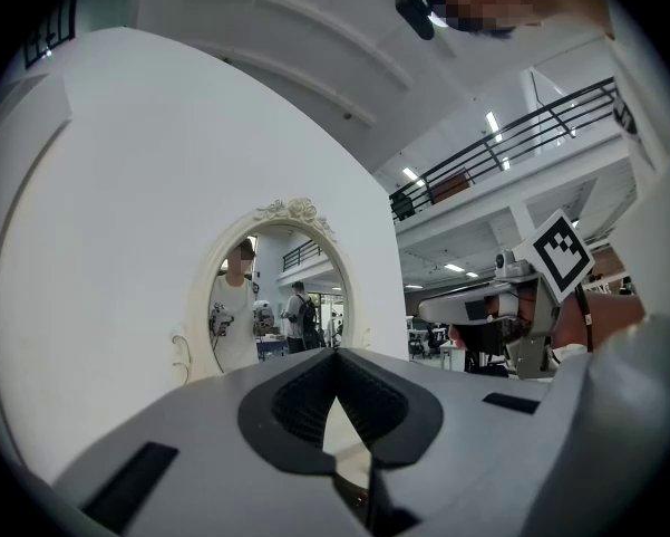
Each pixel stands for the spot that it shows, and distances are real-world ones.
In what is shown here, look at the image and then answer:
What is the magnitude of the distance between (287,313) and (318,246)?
0.884 ft

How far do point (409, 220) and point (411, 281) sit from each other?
3.205 metres

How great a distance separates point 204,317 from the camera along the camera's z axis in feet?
1.066

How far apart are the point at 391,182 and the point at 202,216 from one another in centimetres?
591.2

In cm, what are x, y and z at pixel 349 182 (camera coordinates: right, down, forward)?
(7.6, -45.7, 82.9)

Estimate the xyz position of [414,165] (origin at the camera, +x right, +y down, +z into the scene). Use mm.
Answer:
(2411, -3133, 4345)

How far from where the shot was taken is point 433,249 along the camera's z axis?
138.47 inches

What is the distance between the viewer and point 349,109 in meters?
3.268

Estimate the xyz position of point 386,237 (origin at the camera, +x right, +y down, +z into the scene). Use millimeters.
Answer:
(292, -178, 924)

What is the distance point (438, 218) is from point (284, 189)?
9.189 feet

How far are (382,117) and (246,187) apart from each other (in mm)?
4788

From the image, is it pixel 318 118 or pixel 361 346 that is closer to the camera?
pixel 361 346

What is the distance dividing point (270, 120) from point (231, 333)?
0.886m

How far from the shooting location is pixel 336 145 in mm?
896

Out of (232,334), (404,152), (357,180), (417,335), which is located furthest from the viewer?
(417,335)

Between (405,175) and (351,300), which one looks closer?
(351,300)

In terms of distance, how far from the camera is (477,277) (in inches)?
202.23

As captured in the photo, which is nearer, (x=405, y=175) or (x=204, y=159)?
(x=204, y=159)

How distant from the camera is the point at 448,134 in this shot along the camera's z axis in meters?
3.204

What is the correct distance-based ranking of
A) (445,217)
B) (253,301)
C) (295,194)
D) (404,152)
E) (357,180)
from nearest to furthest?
(253,301)
(295,194)
(357,180)
(445,217)
(404,152)

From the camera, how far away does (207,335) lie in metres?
0.322

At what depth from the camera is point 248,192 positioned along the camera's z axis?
0.461m

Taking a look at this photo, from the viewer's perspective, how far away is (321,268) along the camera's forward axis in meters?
0.610
